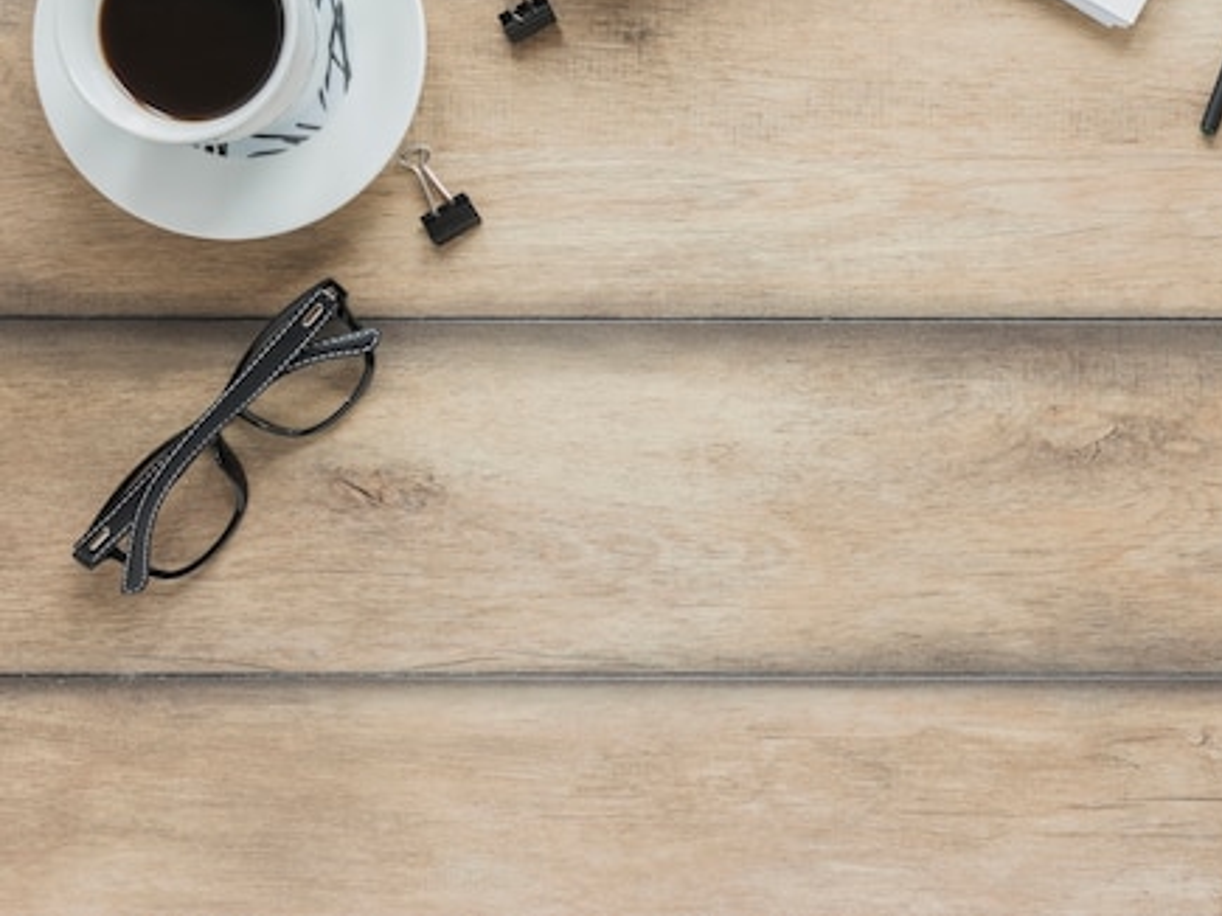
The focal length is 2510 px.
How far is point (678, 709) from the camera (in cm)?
95.3
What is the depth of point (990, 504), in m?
0.957
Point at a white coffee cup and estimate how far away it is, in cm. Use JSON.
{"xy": [198, 18], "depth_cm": 88.3}
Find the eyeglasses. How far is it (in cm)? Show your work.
Location: (262, 400)
Endpoints: (94, 568), (352, 316)
Size in pixels = √((352 − 94)² + (568 − 316)²) = 361 px
Physical size ≈ 13.5 cm
Depth = focal length × physical size ÷ size in pixels = 2510 × 13.5 ÷ 361 = 93.9 cm
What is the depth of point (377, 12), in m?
0.919
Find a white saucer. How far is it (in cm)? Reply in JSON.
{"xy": [304, 164], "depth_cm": 91.8}
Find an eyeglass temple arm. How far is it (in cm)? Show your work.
Location: (200, 436)
Endpoints: (91, 566), (332, 282)
Size in pixels = √((332 − 91)² + (566 − 282)²) = 372 px
Physical size ≈ 13.9 cm
Depth = focal length × physical size ÷ size in pixels = 2510 × 13.9 ÷ 372 = 93.8 cm
